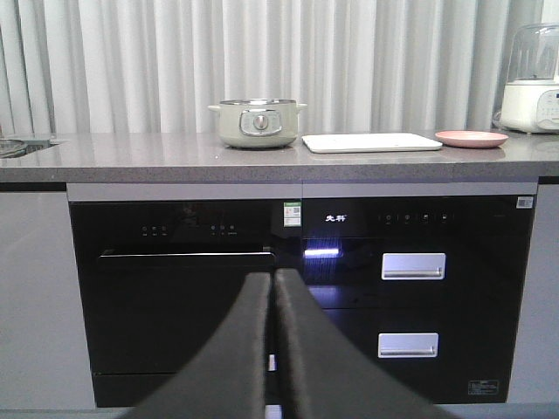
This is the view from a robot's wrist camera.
Prompt: Need depth of the pale curtain near <175, 61> from the camera. Use feet. No need to be exact.
Response: 5 feet

Prompt: Need depth of the spot at <399, 284> from the camera. Use feet. No need to be exact.
Response: 4 feet

Prompt: Need depth of the spot at <213, 243> from the camera. Use feet. No need to be exact.
Response: 3 feet

Prompt: Need depth of the spot at <403, 275> from the camera. Use feet. No need to be exact.
Response: 4 feet

Prompt: Need depth of the spot at <194, 64> from the camera. Use feet. No need to be exact.
Response: 5 feet

Prompt: Need depth of the spot at <463, 22> from the camera. Use feet. No need to be exact.
Response: 5 feet

